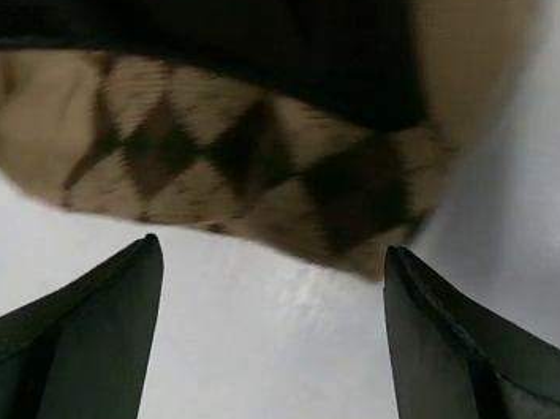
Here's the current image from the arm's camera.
camera range to the surface at (551, 385) (mm): 71
sensor-to-surface at (412, 16) distance (mm): 143
measured depth of the surface at (298, 24) (mm): 136
d_depth(the surface at (46, 250), the surface at (29, 41)) (mm): 118
camera range to the surface at (274, 75) (mm): 145
